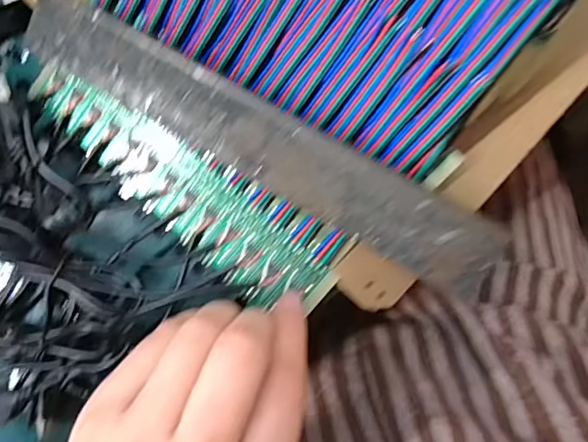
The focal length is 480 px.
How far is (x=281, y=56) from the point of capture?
0.613 ft

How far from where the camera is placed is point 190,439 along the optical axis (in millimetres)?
146

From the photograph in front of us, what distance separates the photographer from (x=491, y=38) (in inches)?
6.21

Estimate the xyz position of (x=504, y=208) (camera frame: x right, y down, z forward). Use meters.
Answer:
(0.163, -0.012, 0.379)

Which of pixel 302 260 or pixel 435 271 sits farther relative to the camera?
pixel 302 260

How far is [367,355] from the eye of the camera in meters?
0.333

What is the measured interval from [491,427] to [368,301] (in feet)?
0.420

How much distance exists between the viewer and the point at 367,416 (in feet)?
0.982

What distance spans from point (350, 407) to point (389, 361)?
39 millimetres

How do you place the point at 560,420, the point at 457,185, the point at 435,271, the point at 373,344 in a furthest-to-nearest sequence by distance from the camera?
the point at 373,344, the point at 560,420, the point at 457,185, the point at 435,271

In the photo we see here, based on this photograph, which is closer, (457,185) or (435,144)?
(435,144)

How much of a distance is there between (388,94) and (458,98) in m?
0.025

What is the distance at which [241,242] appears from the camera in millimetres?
212

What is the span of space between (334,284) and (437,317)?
0.155 meters

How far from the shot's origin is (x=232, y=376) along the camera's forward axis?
15.4cm

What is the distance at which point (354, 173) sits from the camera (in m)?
0.179

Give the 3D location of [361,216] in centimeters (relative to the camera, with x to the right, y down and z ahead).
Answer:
(2.5, -0.2, 18.3)

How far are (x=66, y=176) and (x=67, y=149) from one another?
13 mm

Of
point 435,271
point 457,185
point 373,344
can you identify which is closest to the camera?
point 435,271

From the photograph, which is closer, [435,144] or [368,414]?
[435,144]

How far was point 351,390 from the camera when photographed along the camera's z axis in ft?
1.032

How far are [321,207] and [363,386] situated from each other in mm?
168

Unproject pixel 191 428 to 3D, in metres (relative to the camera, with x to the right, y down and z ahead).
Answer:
(-0.030, 0.059, 0.148)
